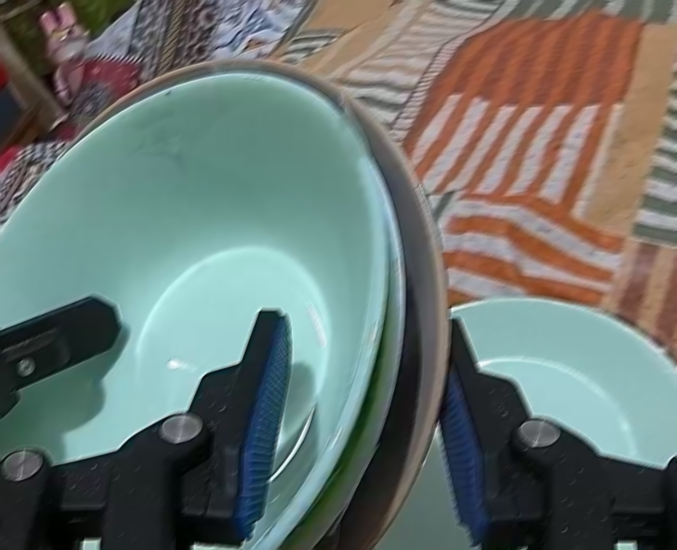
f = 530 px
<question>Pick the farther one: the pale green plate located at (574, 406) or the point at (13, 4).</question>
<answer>point at (13, 4)</answer>
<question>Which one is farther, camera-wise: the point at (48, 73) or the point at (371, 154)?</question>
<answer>point at (48, 73)</answer>
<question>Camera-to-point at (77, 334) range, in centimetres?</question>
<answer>15.1</answer>
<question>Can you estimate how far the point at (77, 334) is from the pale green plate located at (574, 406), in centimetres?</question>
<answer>21.8</answer>
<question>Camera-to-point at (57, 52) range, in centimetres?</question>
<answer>92.3</answer>
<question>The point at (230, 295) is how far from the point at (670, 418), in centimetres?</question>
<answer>20.2</answer>
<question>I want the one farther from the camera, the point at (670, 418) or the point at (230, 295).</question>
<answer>point at (670, 418)</answer>
